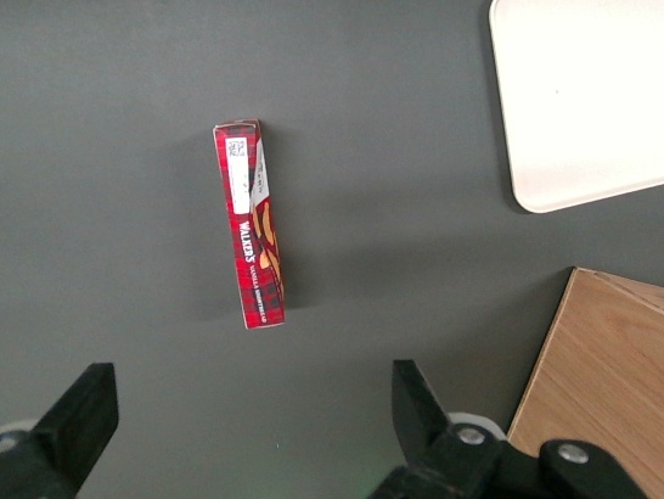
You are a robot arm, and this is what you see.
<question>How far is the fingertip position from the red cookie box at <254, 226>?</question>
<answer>318 mm</answer>
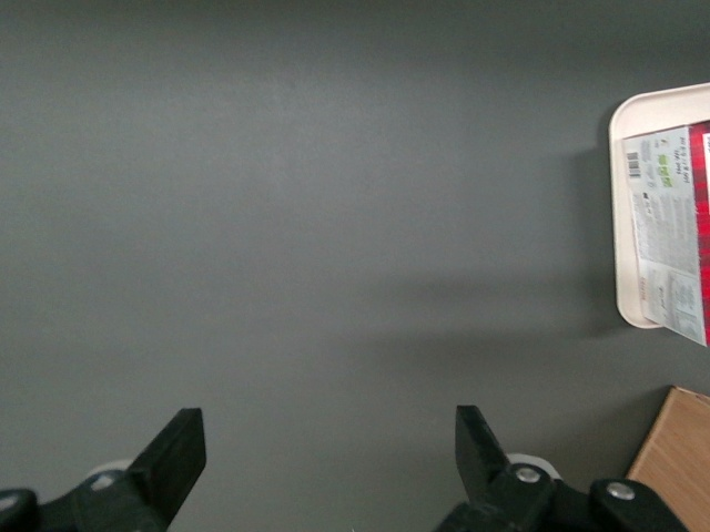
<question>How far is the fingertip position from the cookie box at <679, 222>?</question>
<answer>433 mm</answer>
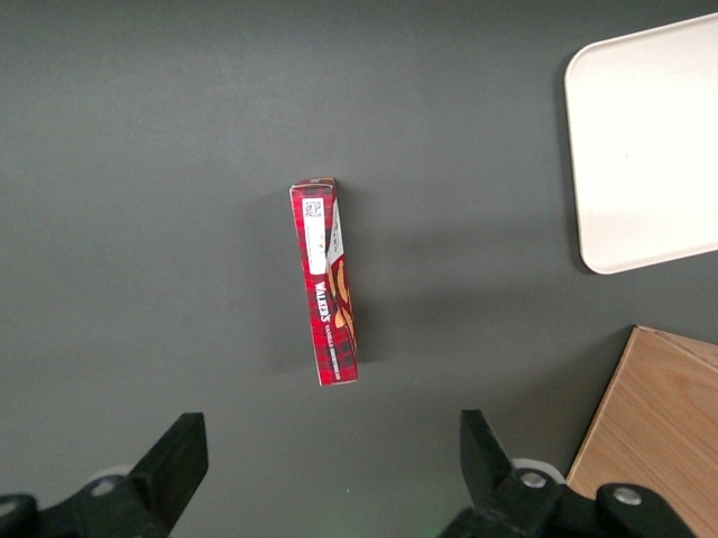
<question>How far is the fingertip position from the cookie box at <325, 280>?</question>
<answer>273 mm</answer>
